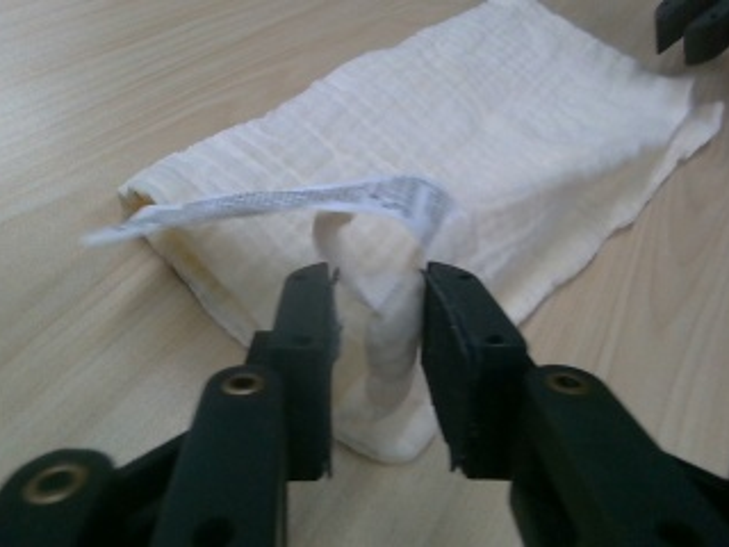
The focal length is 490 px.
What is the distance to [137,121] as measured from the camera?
185 mm

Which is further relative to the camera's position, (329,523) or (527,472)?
(329,523)

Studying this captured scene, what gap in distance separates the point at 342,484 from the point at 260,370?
6.7cm

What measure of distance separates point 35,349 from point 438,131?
0.542 ft

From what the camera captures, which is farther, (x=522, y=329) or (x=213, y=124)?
(x=213, y=124)

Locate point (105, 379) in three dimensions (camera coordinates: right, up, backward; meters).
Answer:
(-0.069, -0.028, -0.126)

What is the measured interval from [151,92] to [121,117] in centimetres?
2.0

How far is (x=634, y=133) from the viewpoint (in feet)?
0.804

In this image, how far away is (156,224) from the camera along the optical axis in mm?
133

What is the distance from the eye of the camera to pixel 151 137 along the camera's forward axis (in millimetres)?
182

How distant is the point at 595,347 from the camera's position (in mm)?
170

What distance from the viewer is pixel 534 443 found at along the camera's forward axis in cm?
6.8

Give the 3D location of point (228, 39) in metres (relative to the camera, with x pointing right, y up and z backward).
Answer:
(-0.066, 0.113, -0.233)

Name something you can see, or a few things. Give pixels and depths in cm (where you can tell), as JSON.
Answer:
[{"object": "cloth", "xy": [531, 126], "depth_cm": 22.9}, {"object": "printed label", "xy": [304, 203]}]

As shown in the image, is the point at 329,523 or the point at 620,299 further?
the point at 620,299

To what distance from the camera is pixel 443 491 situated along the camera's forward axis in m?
0.130

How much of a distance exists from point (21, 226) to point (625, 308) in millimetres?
206

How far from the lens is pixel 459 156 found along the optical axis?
7.99 inches
